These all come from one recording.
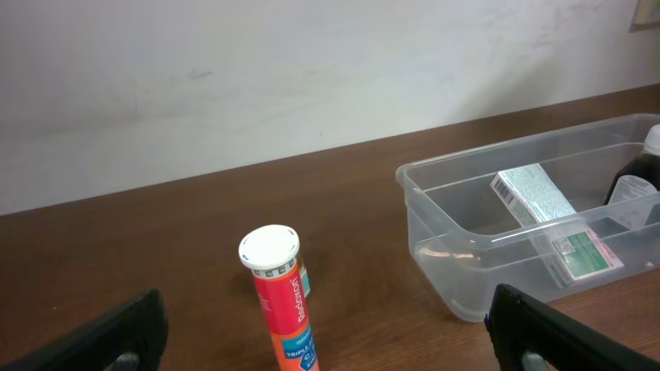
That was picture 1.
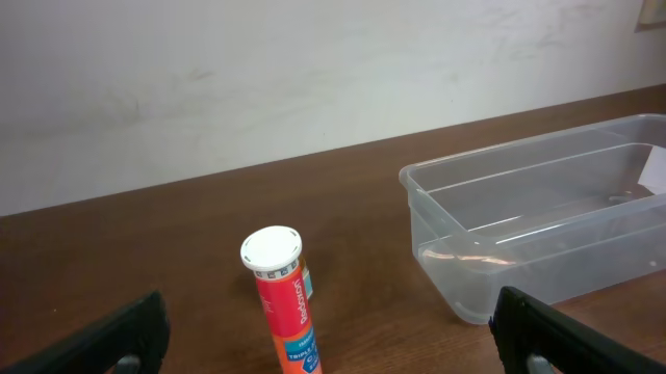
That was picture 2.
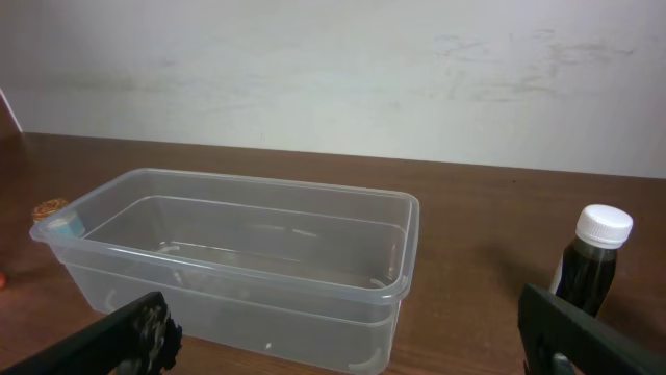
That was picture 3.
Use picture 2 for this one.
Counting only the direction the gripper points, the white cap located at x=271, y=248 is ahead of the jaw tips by 8 centimeters.
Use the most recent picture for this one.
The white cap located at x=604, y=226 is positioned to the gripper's right.
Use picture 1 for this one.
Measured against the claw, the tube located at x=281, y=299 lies left.
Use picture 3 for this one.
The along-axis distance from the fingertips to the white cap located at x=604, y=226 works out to 14 centimeters.
